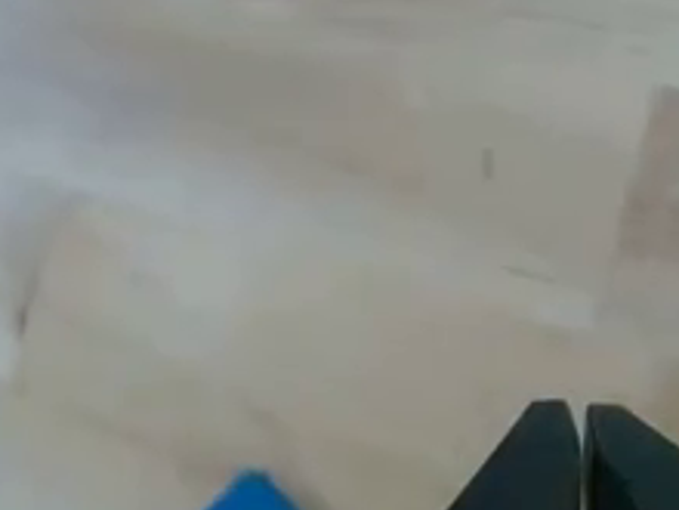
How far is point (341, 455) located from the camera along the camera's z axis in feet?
0.61

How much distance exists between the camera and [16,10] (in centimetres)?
24.1

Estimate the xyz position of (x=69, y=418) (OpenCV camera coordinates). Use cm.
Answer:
(-5.5, 3.4, 22.0)

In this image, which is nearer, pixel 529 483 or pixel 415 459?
pixel 529 483

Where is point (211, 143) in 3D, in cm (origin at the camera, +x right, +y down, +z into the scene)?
(-2.5, -2.2, 21.0)

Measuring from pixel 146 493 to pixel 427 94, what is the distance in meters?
0.10

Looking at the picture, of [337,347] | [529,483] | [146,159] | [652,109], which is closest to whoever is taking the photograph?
[529,483]

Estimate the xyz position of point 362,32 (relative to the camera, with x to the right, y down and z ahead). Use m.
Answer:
(0.005, -0.042, 0.194)

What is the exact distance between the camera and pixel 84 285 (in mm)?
222

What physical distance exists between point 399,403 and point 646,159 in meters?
0.06

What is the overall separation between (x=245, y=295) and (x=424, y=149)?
0.151ft

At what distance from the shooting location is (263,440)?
19.6 cm

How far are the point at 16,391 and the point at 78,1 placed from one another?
0.279ft

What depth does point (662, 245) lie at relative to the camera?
161 mm

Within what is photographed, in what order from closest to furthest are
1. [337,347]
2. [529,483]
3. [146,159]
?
[529,483] → [337,347] → [146,159]

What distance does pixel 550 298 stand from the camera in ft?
0.56

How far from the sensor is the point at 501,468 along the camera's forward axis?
0.08 metres

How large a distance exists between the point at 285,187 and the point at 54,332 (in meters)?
0.06

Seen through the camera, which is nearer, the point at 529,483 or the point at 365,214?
the point at 529,483

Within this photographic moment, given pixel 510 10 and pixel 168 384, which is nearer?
pixel 510 10

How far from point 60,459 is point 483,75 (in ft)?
0.39

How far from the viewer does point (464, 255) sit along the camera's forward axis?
17.9cm

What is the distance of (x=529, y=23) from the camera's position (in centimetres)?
17.7
